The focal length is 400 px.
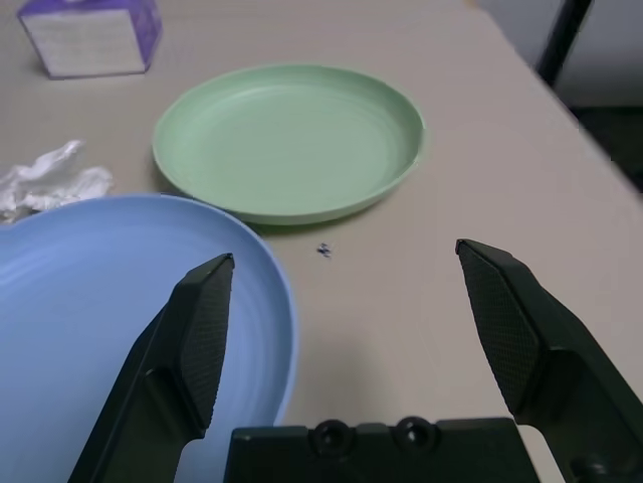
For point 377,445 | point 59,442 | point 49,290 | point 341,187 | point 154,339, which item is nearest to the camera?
point 377,445

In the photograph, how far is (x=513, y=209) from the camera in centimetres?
27.6

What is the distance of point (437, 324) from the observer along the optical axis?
0.220 metres

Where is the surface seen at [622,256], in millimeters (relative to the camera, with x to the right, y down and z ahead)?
(192, 10, 245)

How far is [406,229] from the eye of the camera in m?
0.265

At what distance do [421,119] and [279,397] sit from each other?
9.00 inches

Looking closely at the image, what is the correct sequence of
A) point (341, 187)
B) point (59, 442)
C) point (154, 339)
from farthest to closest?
point (341, 187) > point (59, 442) > point (154, 339)

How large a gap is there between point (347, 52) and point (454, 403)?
0.377 meters

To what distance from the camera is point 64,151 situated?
0.801 ft

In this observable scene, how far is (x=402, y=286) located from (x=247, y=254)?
9.3 cm

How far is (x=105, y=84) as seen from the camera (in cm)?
38.3

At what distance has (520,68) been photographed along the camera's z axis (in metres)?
0.409

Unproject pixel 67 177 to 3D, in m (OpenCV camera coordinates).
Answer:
(-0.162, -0.041, 0.254)

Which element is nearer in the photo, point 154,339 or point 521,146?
point 154,339

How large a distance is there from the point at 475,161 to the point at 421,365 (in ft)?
0.589

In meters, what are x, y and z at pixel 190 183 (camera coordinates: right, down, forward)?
(-0.088, -0.040, 0.276)

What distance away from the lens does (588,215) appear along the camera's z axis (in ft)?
0.883

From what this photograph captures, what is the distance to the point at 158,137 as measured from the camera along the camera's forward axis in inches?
11.22

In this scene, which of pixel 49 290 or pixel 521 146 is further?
pixel 521 146

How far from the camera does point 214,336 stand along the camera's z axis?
0.343 feet

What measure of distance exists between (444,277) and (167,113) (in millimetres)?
236

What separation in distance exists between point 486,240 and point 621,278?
0.078 metres

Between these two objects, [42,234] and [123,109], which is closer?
[42,234]
